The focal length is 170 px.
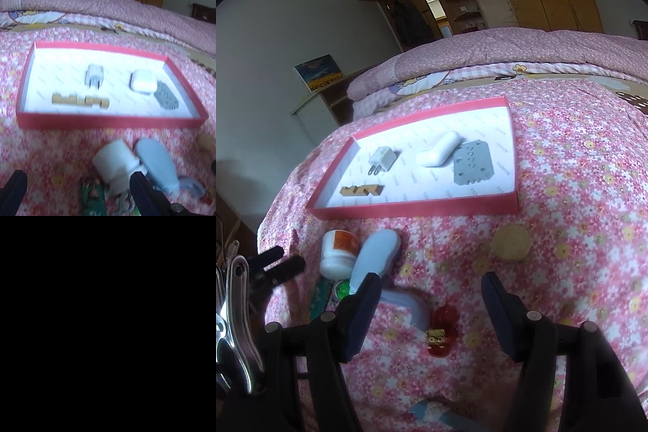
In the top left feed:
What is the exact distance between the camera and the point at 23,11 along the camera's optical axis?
2.028 ft

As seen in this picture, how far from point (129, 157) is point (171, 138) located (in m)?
0.110

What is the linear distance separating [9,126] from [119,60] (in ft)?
0.789

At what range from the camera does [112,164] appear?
0.143 meters

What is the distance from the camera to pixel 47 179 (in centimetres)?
14.8

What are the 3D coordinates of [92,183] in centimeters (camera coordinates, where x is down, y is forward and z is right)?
(7.2, 15.0, -1.4)

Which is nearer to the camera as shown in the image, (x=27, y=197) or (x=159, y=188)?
(x=27, y=197)

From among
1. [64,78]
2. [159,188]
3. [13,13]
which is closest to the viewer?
[159,188]

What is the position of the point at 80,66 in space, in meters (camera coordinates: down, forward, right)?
(-0.073, 0.287, -0.046)

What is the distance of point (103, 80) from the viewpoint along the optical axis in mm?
247

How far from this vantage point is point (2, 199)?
0.064 metres

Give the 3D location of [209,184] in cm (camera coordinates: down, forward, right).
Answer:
(10.2, 19.6, 15.5)

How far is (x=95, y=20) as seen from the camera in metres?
0.737

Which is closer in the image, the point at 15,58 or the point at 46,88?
the point at 46,88

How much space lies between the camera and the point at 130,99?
0.258 m

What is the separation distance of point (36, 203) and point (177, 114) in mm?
246

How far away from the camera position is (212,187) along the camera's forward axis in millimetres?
193

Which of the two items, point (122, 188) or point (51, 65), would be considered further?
point (51, 65)

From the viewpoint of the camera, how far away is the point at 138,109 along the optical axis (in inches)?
9.83

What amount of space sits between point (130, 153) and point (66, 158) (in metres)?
0.068

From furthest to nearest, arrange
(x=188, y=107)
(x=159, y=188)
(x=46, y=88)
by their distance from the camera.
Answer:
(x=188, y=107)
(x=46, y=88)
(x=159, y=188)

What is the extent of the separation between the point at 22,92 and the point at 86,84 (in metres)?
0.097

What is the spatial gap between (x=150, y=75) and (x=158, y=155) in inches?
5.58
